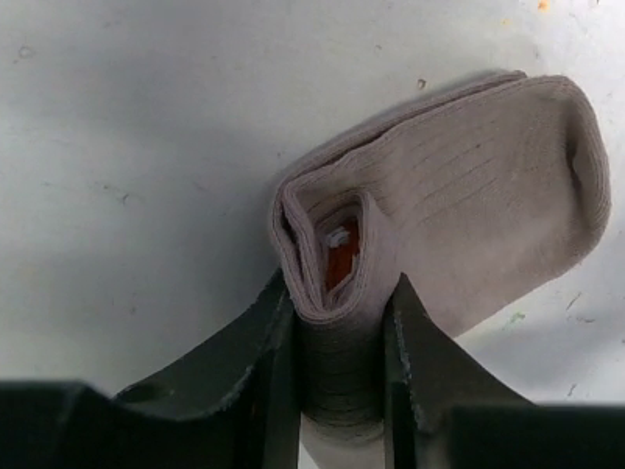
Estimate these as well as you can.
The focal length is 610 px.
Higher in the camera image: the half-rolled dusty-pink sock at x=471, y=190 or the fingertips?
the half-rolled dusty-pink sock at x=471, y=190
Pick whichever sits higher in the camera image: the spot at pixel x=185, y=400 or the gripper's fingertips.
the gripper's fingertips
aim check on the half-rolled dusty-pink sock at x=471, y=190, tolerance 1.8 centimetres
no
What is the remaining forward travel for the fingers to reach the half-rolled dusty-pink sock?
around 3.0 centimetres
